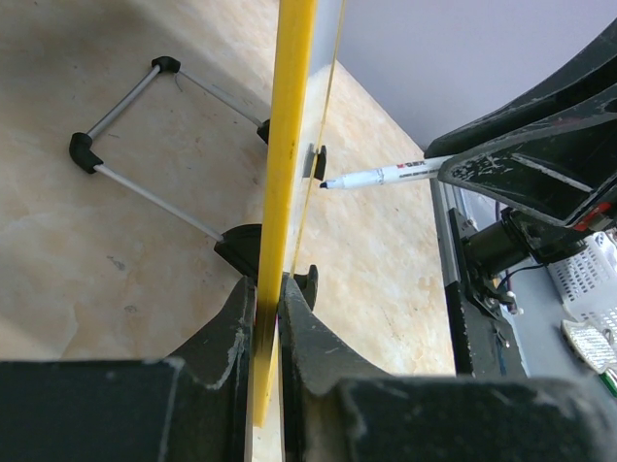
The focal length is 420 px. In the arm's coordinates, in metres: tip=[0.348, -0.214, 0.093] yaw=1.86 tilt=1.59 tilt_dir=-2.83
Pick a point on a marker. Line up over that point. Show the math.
Marker: at (424, 169)
Going straight down, the gripper lands at: (164, 368)
Gap right in the picture: about 0.077 m
Gap up in the picture: about 0.086 m
Picture right, in the arm's axes = (cos(yaw), sin(yaw)) = (cos(1.86), sin(1.86)) = (-0.285, 0.958)
Picture up, in the arm's axes = (-sin(yaw), cos(yaw)) = (-0.958, -0.285)
Move = gap right * picture right + gap up * picture up = 0.077 * (-0.285, 0.958) + 0.086 * (-0.958, -0.285) = (-0.104, 0.049) m
Target = tip + move = (0.348, -0.214) + (-0.104, 0.049) = (0.244, -0.165) m
Distance to move = sqrt((-0.104)^2 + 0.049^2) = 0.115 m
Lined up to begin with (within 0.02 m)? 0.115 >= 0.02, so no
